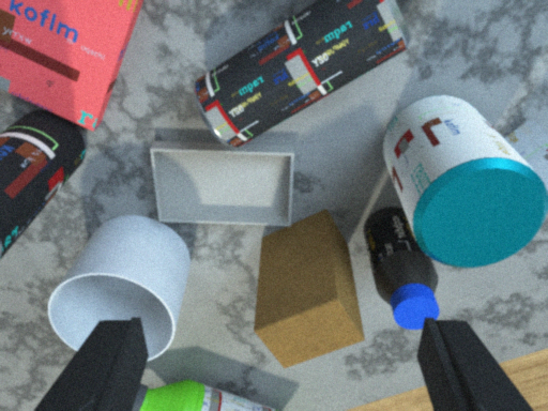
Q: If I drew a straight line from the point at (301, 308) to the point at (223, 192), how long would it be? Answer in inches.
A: roughly 5 inches
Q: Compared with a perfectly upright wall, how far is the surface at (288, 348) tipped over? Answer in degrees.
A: roughly 90 degrees
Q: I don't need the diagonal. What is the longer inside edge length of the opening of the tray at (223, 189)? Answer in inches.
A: roughly 4 inches
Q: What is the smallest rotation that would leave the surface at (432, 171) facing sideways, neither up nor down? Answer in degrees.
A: roughly 0 degrees
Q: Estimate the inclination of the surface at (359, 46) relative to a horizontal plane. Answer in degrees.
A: roughly 8 degrees
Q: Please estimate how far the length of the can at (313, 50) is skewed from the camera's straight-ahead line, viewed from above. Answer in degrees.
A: roughly 55 degrees
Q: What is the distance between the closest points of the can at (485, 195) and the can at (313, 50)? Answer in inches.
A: roughly 2 inches
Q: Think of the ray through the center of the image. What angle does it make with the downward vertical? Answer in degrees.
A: roughly 32 degrees
